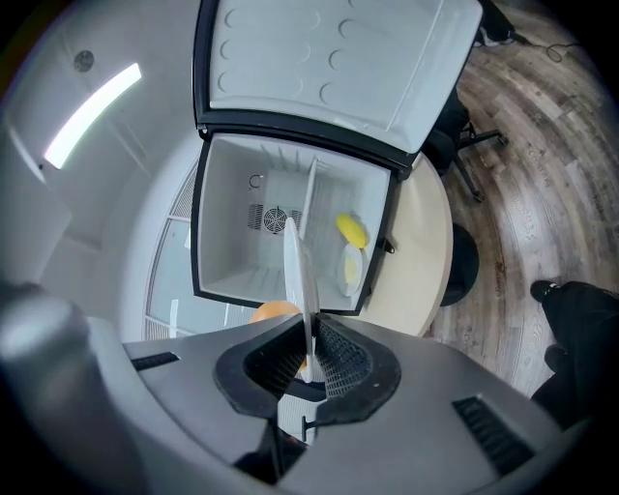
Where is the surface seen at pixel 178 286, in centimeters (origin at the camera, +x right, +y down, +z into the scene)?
(-129.9, 40.2, 110.2)

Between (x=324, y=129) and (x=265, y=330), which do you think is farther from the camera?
(x=324, y=129)

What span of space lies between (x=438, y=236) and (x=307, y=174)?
0.40m

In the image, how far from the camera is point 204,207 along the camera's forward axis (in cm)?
27.0

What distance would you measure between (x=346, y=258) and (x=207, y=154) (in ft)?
1.44

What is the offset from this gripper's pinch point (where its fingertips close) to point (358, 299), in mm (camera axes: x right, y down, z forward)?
(132, 90, 259)

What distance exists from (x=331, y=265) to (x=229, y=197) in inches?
16.29

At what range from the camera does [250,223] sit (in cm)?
48.2

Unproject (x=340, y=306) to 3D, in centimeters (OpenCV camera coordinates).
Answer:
(8.0, 16.5, 37.0)

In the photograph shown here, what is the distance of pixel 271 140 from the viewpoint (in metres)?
0.25

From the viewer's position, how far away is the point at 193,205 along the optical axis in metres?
0.26

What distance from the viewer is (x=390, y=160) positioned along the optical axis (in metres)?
0.25

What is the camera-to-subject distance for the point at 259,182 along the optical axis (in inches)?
17.76

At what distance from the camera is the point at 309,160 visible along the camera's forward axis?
0.33 m

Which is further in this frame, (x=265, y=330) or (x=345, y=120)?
(x=345, y=120)

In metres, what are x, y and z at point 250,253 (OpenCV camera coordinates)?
(-0.225, 0.030, 0.509)

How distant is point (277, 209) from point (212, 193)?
21.7cm

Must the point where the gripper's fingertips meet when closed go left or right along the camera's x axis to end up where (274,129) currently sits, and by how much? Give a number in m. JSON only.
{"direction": "left", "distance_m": 0.058}

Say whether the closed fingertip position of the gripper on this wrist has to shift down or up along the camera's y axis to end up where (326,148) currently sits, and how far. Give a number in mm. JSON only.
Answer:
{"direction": "up", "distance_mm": 254}

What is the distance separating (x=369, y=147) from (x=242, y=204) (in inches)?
16.45

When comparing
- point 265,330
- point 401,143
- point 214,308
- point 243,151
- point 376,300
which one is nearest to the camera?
point 265,330

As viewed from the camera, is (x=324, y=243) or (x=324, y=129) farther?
(x=324, y=243)

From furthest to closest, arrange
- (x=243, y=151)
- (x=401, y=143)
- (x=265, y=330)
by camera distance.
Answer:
1. (x=243, y=151)
2. (x=401, y=143)
3. (x=265, y=330)

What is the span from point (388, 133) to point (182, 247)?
5.885 feet

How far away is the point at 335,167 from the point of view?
1.122 ft

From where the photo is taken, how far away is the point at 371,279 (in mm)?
358

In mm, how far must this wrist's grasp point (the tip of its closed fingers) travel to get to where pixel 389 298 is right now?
292
